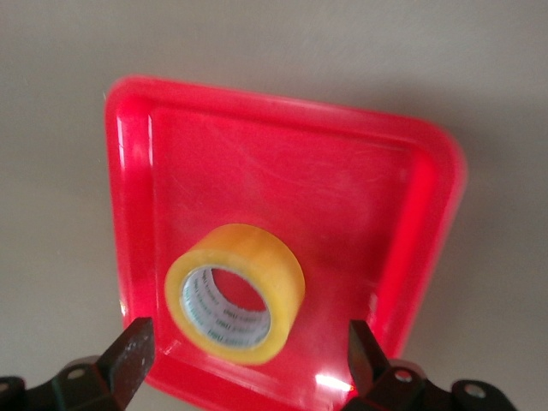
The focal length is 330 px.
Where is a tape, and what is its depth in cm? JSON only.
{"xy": [261, 257], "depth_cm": 26.2}
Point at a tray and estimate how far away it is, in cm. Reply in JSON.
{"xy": [282, 171], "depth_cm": 26.8}
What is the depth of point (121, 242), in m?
0.312
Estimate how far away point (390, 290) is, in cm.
26.6
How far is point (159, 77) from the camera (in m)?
0.274
